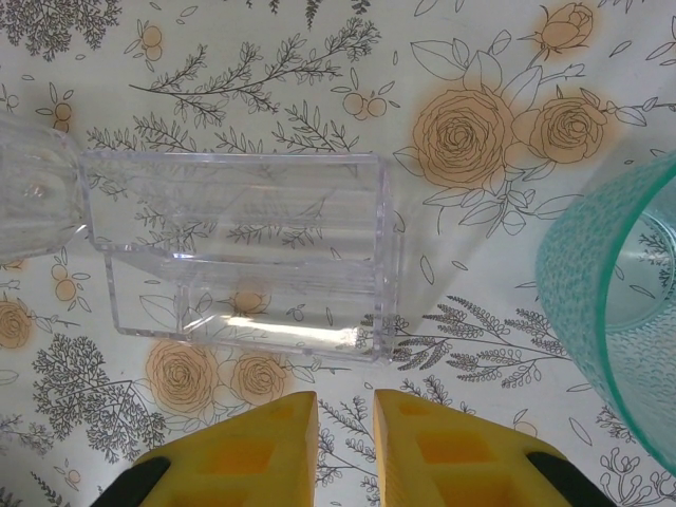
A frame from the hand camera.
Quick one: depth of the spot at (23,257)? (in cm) Around 19.4 cm
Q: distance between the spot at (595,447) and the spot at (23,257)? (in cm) Around 27.0 cm
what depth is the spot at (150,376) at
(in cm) Around 20.9 cm
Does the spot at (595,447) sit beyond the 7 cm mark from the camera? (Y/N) Y
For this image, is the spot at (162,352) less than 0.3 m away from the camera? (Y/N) Y
